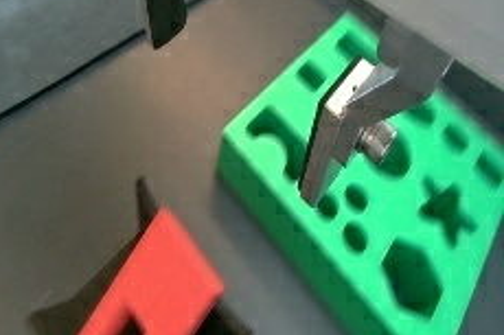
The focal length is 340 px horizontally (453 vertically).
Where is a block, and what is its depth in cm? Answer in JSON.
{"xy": [397, 250], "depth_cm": 31.2}
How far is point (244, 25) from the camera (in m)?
0.469
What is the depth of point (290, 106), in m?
0.350
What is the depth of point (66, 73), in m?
0.378
